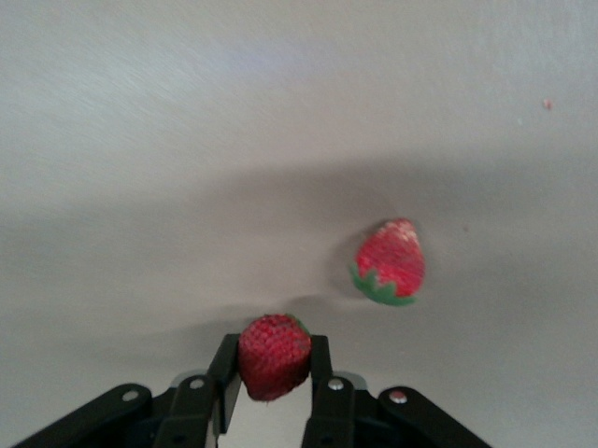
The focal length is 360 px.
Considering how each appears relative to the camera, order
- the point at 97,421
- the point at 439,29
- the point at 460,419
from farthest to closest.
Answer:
the point at 460,419, the point at 439,29, the point at 97,421

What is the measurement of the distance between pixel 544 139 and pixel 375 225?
84mm

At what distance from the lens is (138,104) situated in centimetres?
15.0

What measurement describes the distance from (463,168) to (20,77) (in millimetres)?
191

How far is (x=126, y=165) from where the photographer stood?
0.156 meters

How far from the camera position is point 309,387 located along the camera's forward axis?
0.614 ft

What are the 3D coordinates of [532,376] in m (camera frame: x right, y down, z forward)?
(0.122, 0.080, 0.189)

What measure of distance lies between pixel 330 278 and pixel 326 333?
0.029 m

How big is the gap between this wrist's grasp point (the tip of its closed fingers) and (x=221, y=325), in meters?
0.033

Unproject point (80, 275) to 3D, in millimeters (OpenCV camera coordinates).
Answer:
(-103, 24, 168)

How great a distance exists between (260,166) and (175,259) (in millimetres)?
59

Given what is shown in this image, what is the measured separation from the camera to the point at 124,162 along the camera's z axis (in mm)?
156

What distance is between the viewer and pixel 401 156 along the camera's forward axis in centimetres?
15.9

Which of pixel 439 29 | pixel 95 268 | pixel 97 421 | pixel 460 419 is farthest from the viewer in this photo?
pixel 460 419

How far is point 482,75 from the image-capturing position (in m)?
0.152

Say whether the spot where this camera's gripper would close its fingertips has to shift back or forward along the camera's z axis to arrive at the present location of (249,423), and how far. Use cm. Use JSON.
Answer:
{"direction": "forward", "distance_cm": 2.7}

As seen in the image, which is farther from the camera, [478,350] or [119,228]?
[478,350]

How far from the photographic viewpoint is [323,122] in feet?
0.507

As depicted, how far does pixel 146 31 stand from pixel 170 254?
0.094m

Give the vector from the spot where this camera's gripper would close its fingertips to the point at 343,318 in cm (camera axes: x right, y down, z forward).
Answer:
(3.1, -1.4, 1.4)

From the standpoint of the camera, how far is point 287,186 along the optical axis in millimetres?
161

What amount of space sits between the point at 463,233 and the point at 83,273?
179 millimetres

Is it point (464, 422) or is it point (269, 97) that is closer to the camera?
point (269, 97)

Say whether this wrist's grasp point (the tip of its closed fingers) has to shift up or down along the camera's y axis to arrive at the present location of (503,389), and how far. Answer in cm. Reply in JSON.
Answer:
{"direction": "down", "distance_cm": 2.8}

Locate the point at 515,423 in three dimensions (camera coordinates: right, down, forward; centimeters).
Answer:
(11.7, 10.9, 19.6)

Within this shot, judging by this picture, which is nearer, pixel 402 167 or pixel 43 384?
pixel 402 167

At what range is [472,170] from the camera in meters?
0.161
